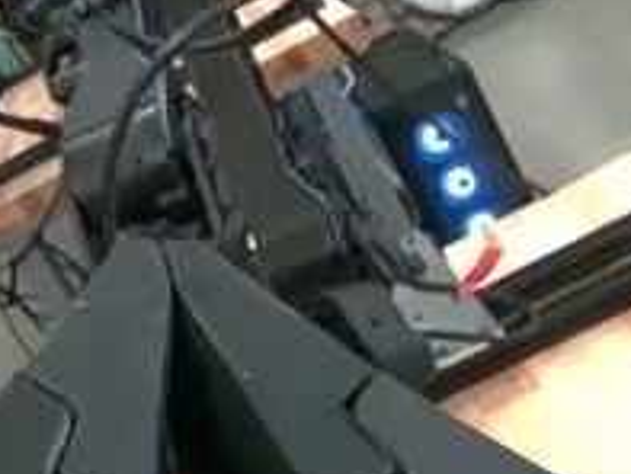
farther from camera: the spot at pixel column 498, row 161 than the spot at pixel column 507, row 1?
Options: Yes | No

No

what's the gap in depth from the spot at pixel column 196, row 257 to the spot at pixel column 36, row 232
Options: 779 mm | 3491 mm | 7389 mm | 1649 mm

1649 mm

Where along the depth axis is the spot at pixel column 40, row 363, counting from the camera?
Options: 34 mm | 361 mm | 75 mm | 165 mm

75 mm

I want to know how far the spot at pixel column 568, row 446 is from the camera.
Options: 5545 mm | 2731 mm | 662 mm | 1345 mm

662 mm

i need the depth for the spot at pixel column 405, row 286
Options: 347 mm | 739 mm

739 mm

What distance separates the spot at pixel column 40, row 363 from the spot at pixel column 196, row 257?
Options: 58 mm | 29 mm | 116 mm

29 mm

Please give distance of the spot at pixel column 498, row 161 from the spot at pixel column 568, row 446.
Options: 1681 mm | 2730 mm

1681 mm

